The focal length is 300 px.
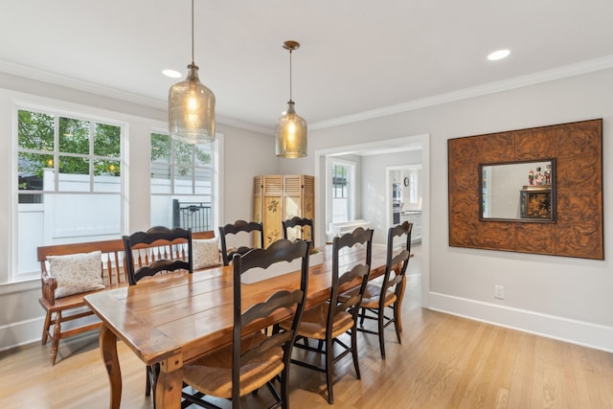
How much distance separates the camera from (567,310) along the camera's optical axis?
2.86m

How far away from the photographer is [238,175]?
4.71 metres

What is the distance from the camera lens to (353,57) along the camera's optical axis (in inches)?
102

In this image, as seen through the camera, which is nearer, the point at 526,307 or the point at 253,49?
the point at 253,49

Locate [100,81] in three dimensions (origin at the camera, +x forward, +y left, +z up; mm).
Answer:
(3100, 2147, 1276)

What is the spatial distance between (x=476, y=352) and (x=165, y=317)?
2599 mm

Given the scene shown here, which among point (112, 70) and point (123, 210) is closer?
point (112, 70)

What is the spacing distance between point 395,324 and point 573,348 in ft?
5.22

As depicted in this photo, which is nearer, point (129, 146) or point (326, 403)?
point (326, 403)

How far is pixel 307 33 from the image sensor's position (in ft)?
7.21

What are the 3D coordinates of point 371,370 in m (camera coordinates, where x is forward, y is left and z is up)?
(2.35, -0.51, -1.30)

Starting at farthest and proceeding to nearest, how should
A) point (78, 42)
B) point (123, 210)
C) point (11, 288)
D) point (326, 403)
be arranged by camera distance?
point (123, 210) → point (11, 288) → point (78, 42) → point (326, 403)

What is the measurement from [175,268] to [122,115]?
7.34ft

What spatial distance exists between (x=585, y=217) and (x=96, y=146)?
16.5 ft

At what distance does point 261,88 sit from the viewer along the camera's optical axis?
3312 millimetres

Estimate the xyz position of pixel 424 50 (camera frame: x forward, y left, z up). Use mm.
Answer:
(2457, -976, 1272)

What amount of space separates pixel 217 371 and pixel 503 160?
3.28m

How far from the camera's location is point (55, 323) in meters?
2.55

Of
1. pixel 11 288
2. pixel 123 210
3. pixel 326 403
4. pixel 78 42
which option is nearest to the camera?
pixel 326 403

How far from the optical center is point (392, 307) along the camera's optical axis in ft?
11.9

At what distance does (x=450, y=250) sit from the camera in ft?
11.6

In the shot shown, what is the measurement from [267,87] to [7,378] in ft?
11.0

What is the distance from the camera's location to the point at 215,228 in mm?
4426
